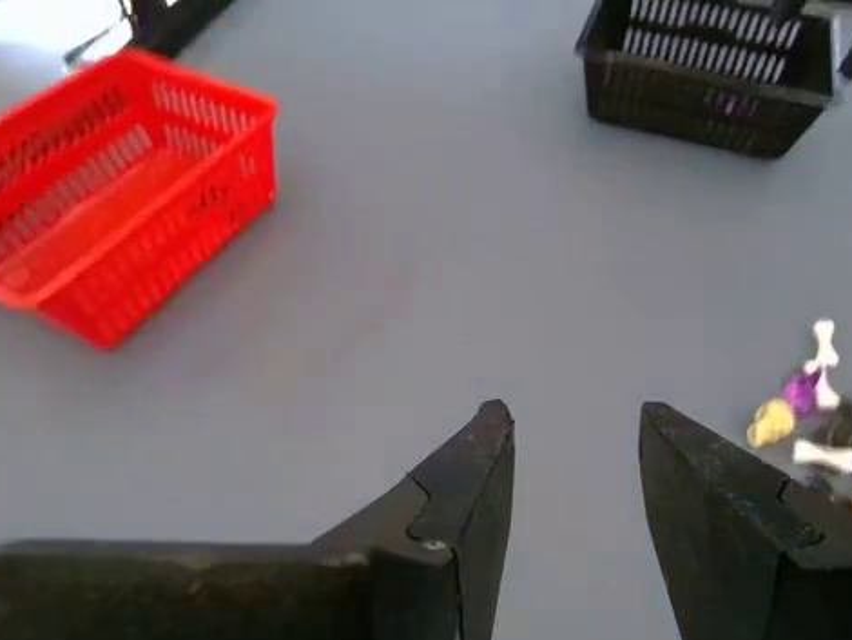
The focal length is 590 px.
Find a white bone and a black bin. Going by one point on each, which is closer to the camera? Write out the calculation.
White bone: at (813, 454), depth ≈ 25.3 cm
Black bin: at (715, 78), depth ≈ 33.5 cm
Depths: 25.3 < 33.5
Answer: white bone
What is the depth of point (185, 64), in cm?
41.2
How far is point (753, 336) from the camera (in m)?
0.293
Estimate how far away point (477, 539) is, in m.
0.069
